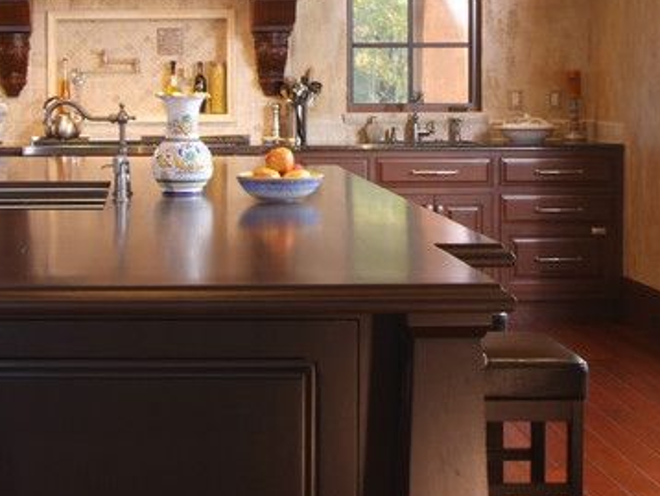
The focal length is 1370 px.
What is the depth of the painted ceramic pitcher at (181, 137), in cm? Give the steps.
Edge pixels: (183, 92), (183, 196)
Actual size ~ 31.1 cm
Apparent size = 196 - 92 = 104 px
Depth = focal length * actual size / apparent size = 1370 * 31.1 / 104 = 409.7 cm
